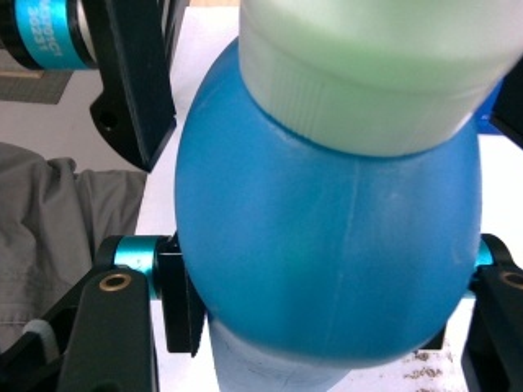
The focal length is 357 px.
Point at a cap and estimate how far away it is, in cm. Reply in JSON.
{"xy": [389, 65], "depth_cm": 3.3}
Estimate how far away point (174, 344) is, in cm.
8.7
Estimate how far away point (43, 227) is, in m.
0.332
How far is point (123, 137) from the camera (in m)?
0.077
